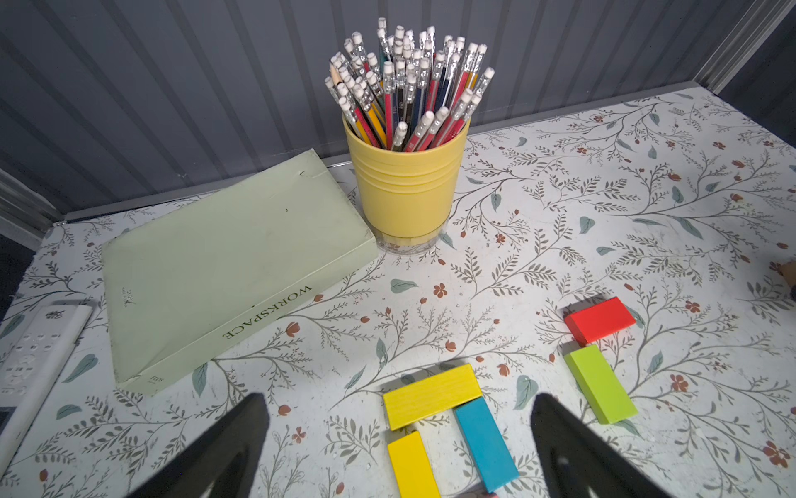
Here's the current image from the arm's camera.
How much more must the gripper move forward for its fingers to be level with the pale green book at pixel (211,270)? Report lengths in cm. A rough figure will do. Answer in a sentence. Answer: The approach depth from the fingertips to the pale green book at pixel (211,270) is about 20 cm.
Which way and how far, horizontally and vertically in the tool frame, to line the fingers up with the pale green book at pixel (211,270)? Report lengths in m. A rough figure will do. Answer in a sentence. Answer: In the gripper's frame, pointing the fingers straight at the pale green book at pixel (211,270) calls for a shift of 0.20 m left and 0.07 m down.
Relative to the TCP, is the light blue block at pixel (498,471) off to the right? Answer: yes
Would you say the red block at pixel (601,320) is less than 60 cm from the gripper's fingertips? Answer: yes
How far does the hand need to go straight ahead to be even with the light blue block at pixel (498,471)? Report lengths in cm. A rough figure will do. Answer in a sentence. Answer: The forward offset of the light blue block at pixel (498,471) from the gripper's fingertips along the gripper's pointing direction is 6 cm.
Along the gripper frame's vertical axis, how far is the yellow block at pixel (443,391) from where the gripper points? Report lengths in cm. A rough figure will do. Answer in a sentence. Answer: In the gripper frame, the vertical correction needed to align with the yellow block at pixel (443,391) is 14 cm down.
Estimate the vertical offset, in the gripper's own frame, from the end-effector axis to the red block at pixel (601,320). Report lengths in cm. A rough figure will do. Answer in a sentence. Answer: The gripper's vertical error to the red block at pixel (601,320), expressed in its own frame, is 11 cm down.
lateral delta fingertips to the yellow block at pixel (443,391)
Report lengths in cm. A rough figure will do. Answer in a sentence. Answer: Seen from the wrist camera, the yellow block at pixel (443,391) is offset from the fingertips by 4 cm right.
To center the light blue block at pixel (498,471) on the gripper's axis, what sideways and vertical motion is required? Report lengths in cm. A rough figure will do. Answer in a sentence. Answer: The sideways and vertical offset from the gripper's axis to the light blue block at pixel (498,471) is 8 cm right and 17 cm down.
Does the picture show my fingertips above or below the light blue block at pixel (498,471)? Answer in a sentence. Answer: The fingertips appear above the light blue block at pixel (498,471) in the picture.
